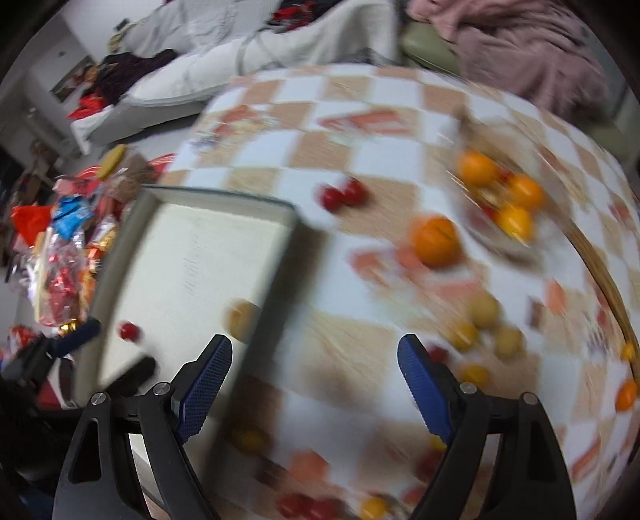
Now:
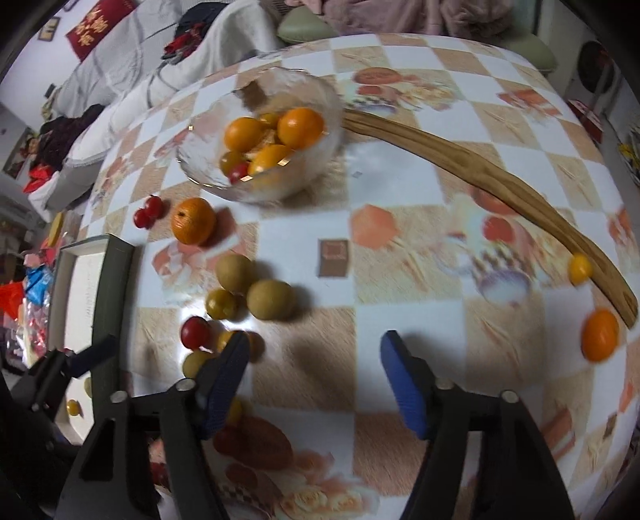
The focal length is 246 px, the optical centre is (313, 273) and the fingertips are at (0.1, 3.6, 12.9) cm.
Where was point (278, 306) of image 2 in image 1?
[517, 347]
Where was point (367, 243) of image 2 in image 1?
[552, 308]
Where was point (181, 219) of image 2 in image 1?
[437, 234]
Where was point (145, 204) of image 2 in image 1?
[342, 183]
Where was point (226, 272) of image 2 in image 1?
[487, 310]
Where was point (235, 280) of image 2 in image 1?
[490, 318]
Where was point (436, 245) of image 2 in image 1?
[578, 320]
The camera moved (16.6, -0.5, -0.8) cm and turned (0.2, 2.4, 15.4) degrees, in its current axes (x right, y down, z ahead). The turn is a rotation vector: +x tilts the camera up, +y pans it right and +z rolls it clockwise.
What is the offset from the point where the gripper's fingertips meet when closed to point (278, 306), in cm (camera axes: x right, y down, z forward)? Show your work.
Match in image 1: (517, 347)
Lens distortion: too large to triangulate
Depth ≈ 13.5 cm
Right of the camera = (x - centre x) · depth / focal length = (278 - 313) · 13.5 / 246 = -1.9 cm
Down from the camera = (y - centre y) · depth / focal length = (306 - 273) · 13.5 / 246 = 1.8 cm
Offset = (right, down, depth) - fingertips = (-1.9, 1.8, 13.5) - (0.1, 3.6, 12.9) = (-2.0, -1.8, 0.6) cm
Between the fingers? maybe
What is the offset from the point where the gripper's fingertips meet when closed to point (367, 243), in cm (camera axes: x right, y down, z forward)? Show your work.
Match in image 1: (552, 308)
Lens distortion: too large to triangulate
Depth ≈ 15.0 cm
Right of the camera = (x - centre x) · depth / focal length = (367 - 313) · 15.0 / 246 = 3.3 cm
Down from the camera = (y - centre y) · depth / focal length = (243 - 273) · 15.0 / 246 = -1.8 cm
Offset = (right, down, depth) - fingertips = (3.3, -1.8, 15.0) - (0.1, 3.6, 12.9) = (3.2, -5.4, 2.1) cm
Between the fingers? no
